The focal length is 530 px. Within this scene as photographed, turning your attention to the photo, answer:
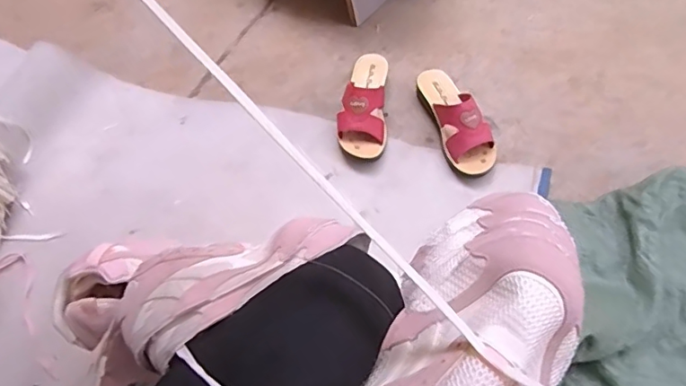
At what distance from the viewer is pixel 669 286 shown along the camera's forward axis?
2.594 ft

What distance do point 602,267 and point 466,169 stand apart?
0.256 metres

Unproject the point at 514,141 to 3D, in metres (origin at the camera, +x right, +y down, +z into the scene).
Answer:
(0.303, -0.091, 0.937)

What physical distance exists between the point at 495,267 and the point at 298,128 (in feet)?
2.095

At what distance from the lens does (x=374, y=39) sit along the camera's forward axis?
1061 millimetres

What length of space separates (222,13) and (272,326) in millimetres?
921

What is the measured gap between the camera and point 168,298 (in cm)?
42.4

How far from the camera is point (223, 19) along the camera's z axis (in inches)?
44.06

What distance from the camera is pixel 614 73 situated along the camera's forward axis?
3.261 feet

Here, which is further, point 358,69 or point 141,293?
point 358,69

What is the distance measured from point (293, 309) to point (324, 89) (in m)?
0.712

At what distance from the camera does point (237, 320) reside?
0.379 meters

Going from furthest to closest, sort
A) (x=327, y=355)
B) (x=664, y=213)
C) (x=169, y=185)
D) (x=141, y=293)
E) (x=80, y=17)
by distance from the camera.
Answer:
(x=80, y=17), (x=169, y=185), (x=664, y=213), (x=141, y=293), (x=327, y=355)

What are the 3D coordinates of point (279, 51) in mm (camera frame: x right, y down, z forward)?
(-127, -283, 1063)

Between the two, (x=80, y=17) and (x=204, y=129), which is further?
(x=80, y=17)

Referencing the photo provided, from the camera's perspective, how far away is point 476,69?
100.6 centimetres

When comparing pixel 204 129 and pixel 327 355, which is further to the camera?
pixel 204 129

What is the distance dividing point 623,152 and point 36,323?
3.288 ft

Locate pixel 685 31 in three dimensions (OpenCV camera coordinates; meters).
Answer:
(0.665, -0.313, 1.032)

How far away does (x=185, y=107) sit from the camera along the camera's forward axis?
3.346 ft

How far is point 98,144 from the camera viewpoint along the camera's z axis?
3.238 feet

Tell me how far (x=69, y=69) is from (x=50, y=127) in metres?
0.115

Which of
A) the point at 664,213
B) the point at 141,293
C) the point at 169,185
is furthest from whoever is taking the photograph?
the point at 169,185
